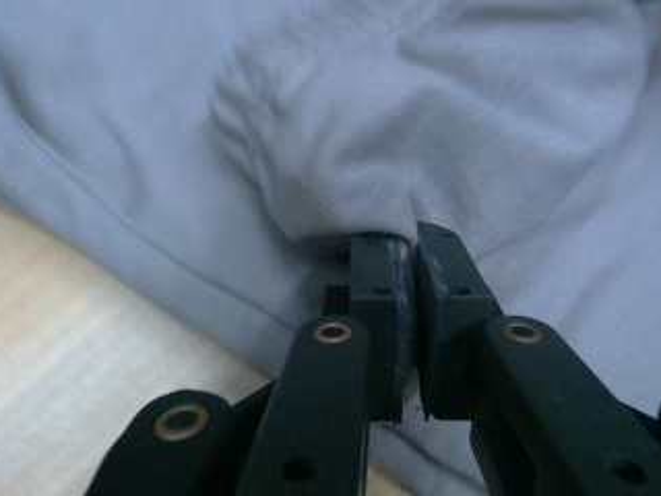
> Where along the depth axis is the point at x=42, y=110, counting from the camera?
approximately 131 mm
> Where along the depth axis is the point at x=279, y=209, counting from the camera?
approximately 111 mm
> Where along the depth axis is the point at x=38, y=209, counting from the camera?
approximately 125 mm
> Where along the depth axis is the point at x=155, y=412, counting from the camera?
approximately 61 mm
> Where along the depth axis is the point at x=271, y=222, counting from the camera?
approximately 121 mm
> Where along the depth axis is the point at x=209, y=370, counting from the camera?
approximately 125 mm
